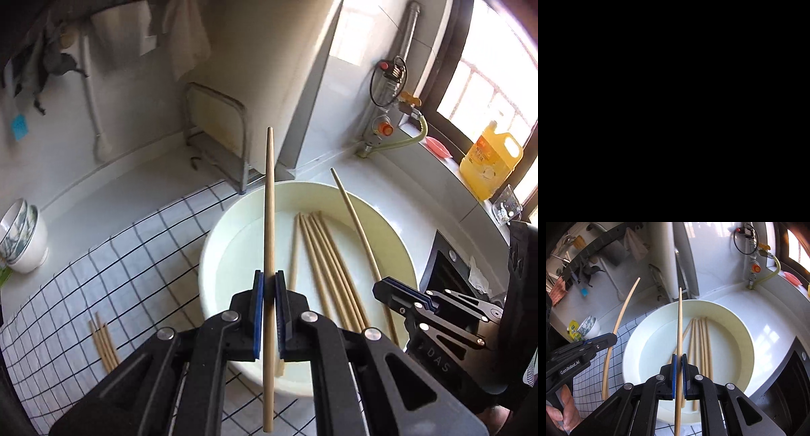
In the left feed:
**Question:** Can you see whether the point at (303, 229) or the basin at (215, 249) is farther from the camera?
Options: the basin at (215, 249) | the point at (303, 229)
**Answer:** the point at (303, 229)

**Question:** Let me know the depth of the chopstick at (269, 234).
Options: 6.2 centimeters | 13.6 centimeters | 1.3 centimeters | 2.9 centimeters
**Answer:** 13.6 centimeters

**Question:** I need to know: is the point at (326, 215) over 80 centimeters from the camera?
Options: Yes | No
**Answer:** No

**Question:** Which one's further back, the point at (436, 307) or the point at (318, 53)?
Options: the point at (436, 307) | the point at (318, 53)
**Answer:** the point at (318, 53)

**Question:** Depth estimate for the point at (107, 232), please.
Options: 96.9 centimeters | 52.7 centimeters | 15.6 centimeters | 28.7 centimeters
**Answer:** 28.7 centimeters

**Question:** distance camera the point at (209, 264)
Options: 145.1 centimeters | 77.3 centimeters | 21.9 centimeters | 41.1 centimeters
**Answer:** 21.9 centimeters

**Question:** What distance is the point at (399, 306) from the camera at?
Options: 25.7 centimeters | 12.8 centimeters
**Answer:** 12.8 centimeters

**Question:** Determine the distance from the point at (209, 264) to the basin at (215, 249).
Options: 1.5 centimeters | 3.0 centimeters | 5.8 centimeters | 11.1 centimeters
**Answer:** 3.0 centimeters

